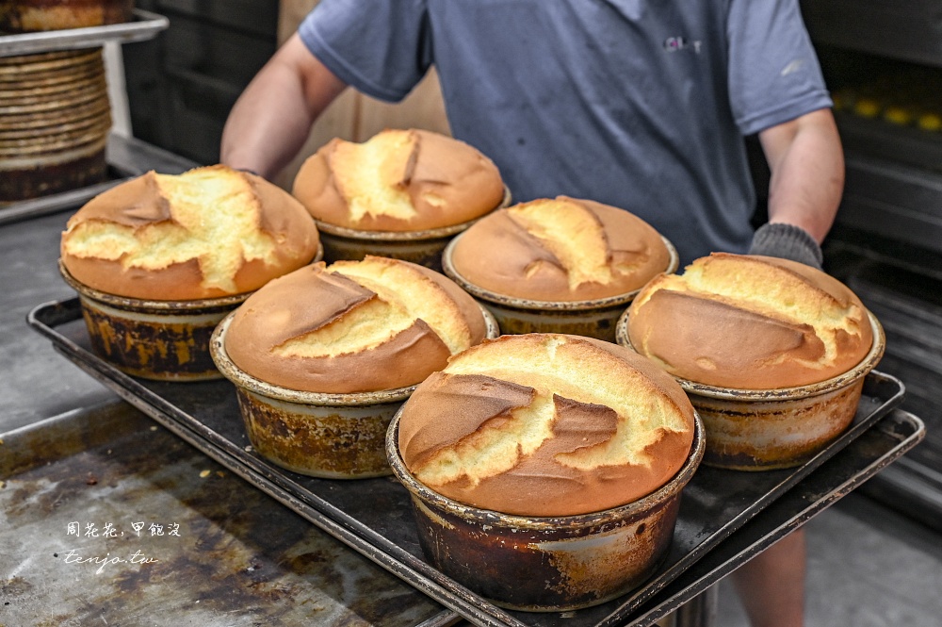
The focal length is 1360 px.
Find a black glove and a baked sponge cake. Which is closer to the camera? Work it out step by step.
Black glove: at (787, 244), depth ≈ 139.6 cm
Baked sponge cake: at (545, 427), depth ≈ 107.3 cm
Compare the depths: 107.3 < 139.6
Answer: baked sponge cake
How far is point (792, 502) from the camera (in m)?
1.180
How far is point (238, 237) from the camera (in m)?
1.357
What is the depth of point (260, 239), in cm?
135.9
